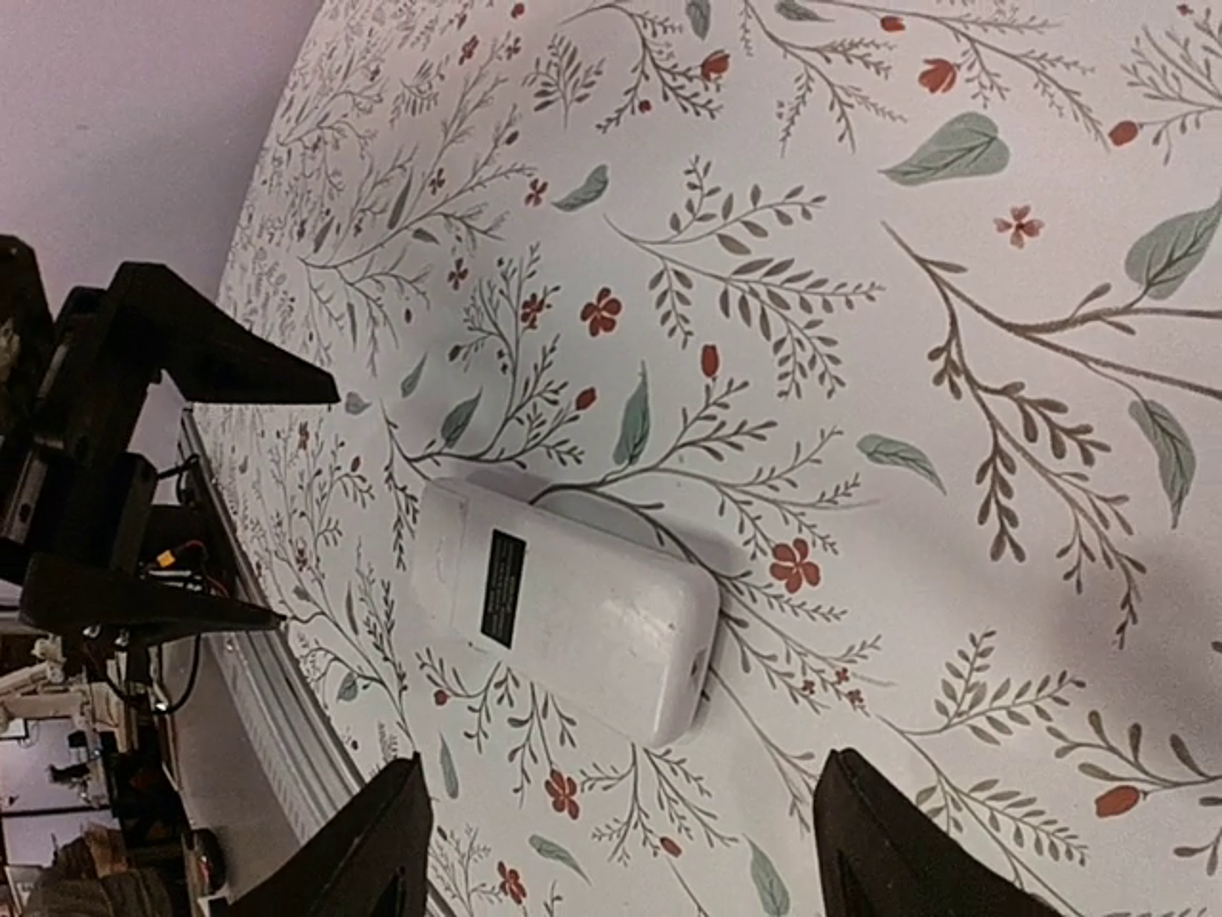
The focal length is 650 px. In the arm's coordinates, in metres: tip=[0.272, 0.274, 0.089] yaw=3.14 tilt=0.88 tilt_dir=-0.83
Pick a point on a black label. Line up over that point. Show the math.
Black label: at (506, 554)
Spot straight below the gripper: (821, 697)
Offset right in the image ~ -0.099 m
Offset up in the image ~ 0.040 m
Image right, in the arm's axes = (cos(yaw), sin(yaw)) = (cos(3.14), sin(3.14)) = (-1.000, 0.002)
Image up, in the arm's axes = (-sin(yaw), cos(yaw)) = (-0.002, -1.000)
Move = offset right * image right + offset up * image up = -0.099 * (-1.000, 0.002) + 0.040 * (-0.002, -1.000) = (0.099, -0.040) m
Target = tip + move = (0.272, 0.274) + (0.099, -0.040) = (0.371, 0.234) m
Length of the move = sqrt(0.099**2 + (-0.040)**2) = 0.107 m
Lined up before the move (within 0.02 m)? 0.107 >= 0.02, so no
